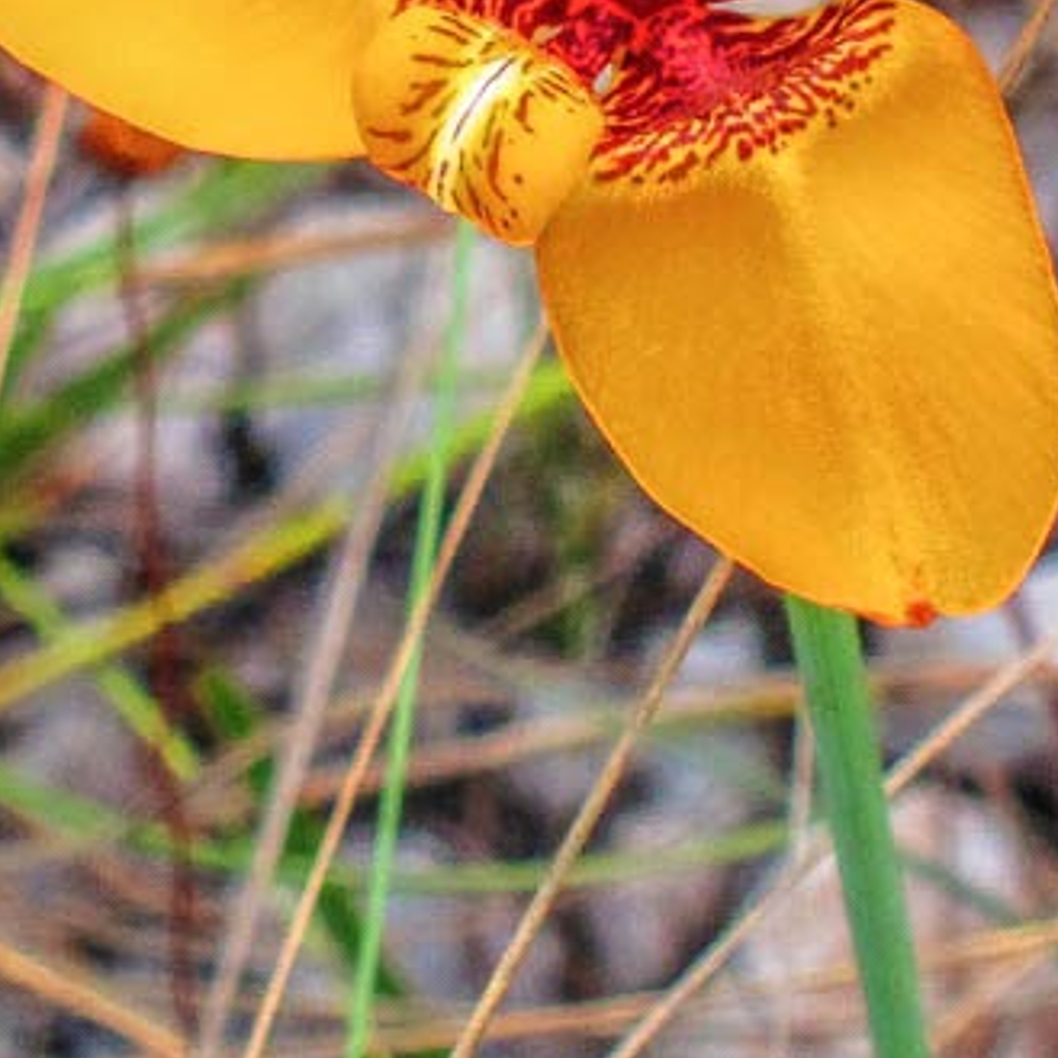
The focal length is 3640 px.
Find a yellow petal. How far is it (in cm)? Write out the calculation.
Location: (837, 342)
Edge pixels: (863, 1), (895, 619)
Size in the image = √((895 − 863)² + (619 − 1)²) = 619 px
Actual size ≈ 3.0 cm
Depth = focal length × actual size ÷ size in the image = 3640 × 3.0 ÷ 619 = 17.6 cm
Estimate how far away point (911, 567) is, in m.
0.17
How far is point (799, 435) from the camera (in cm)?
17.3
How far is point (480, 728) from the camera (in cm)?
26.6
